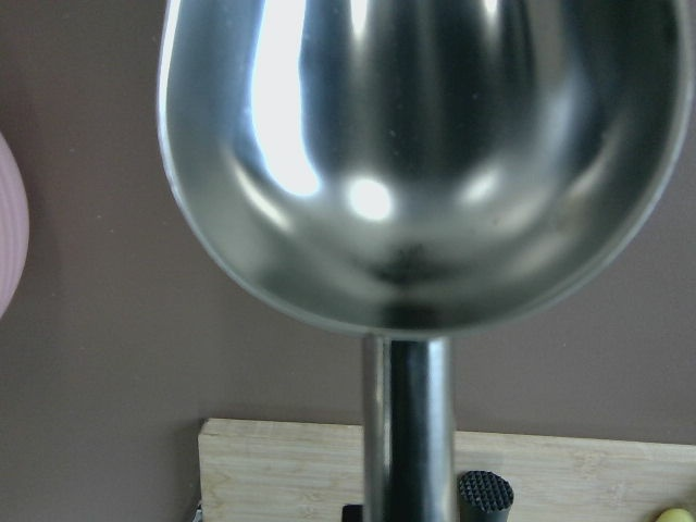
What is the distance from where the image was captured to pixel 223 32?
100 mm

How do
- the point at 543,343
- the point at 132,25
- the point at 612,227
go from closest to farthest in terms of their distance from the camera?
the point at 612,227 → the point at 132,25 → the point at 543,343

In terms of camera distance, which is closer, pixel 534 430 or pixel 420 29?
pixel 420 29

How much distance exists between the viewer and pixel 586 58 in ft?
0.321

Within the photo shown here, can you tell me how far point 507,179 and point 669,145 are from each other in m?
0.029

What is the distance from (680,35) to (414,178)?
0.177ft

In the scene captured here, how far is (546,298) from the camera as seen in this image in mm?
90

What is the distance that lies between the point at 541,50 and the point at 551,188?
2.9 cm

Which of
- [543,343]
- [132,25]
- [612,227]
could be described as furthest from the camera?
[543,343]

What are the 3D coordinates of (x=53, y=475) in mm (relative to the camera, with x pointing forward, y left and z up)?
(350, 206, -151)

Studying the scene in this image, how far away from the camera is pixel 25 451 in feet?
1.131

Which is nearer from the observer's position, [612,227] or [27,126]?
[612,227]

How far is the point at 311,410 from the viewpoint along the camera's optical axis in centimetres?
32.5

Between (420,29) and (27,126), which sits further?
(27,126)

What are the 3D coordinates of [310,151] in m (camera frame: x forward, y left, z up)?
(0.108, 0.008, 0.023)

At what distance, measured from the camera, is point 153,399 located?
12.90 inches

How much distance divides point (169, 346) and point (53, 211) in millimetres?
104

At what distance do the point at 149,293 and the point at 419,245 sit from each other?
243 millimetres

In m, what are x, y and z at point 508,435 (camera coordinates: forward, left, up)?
(0.316, -0.100, -0.111)

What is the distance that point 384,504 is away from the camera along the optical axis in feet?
0.257

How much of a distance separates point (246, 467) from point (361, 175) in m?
0.269

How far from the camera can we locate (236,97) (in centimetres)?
10.4

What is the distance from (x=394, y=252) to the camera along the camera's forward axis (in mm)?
102
